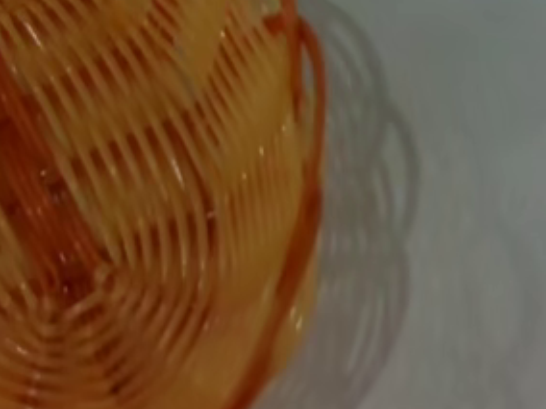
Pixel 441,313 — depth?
10 inches.
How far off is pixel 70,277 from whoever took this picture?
10 inches.
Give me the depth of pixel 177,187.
10 inches.
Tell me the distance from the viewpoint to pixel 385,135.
11 inches.
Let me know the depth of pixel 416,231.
10 inches.
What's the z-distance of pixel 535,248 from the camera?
10 inches.
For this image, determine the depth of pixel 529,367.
10 inches.
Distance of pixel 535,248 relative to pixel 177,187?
3 inches.
